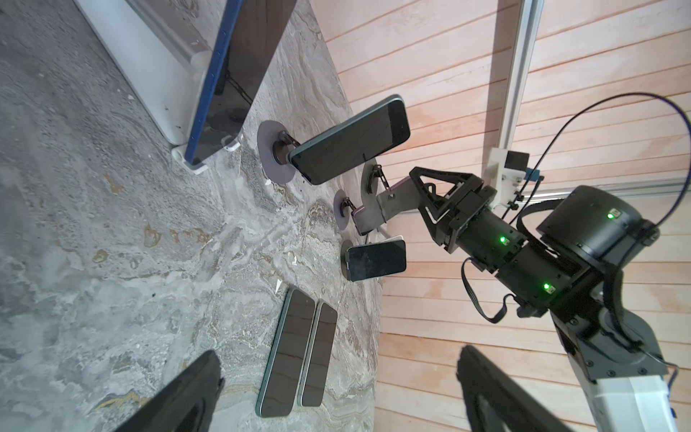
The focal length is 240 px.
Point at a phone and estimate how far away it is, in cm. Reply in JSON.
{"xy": [378, 129], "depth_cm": 28.8}
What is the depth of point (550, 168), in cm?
74.2
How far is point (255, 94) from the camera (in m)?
0.227
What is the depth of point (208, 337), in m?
0.236
